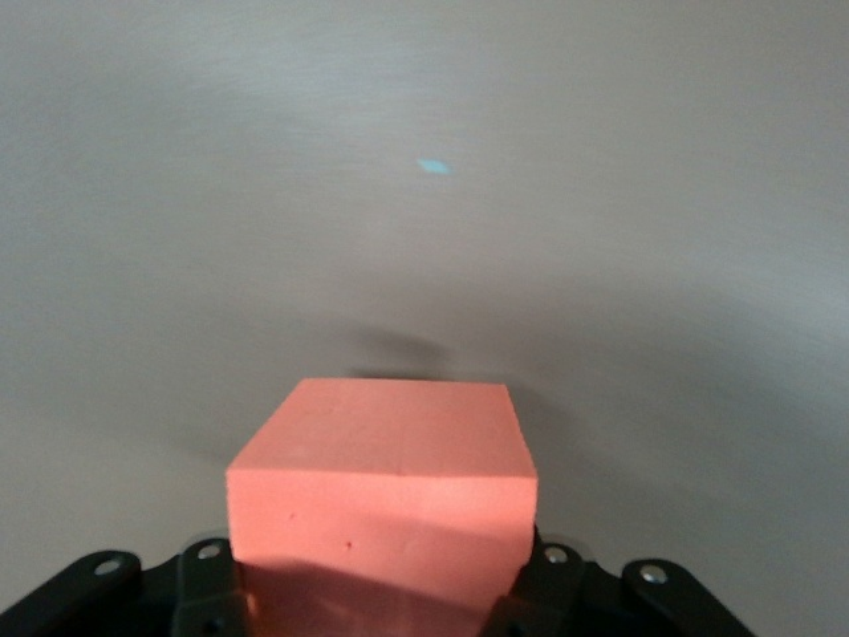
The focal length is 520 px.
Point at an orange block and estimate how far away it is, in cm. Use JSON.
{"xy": [381, 496], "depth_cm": 10.3}
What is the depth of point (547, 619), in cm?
8.6
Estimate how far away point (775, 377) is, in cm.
17.9
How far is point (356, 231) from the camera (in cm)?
18.6
